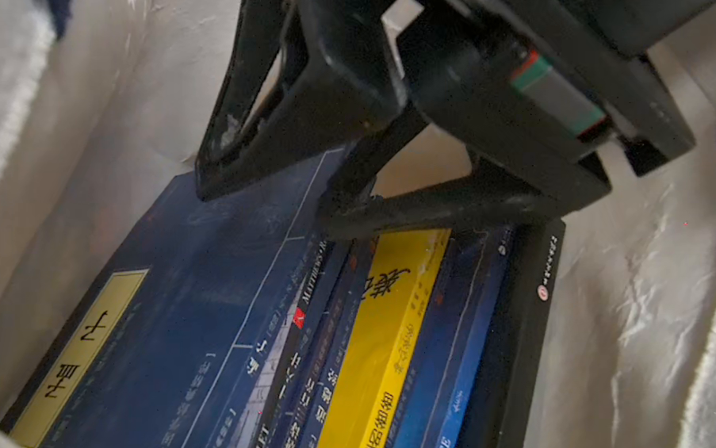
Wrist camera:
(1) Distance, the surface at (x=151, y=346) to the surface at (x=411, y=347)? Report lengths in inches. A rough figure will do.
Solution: about 4 in
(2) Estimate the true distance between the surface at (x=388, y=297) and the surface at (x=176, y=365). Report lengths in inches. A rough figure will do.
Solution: about 3 in
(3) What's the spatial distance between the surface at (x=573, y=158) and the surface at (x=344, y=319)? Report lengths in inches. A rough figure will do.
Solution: about 4 in
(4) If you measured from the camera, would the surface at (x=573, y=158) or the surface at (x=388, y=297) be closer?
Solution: the surface at (x=573, y=158)
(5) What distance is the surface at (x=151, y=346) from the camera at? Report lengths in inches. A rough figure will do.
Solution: about 8 in
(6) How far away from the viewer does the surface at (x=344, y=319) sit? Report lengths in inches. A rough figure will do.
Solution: about 8 in
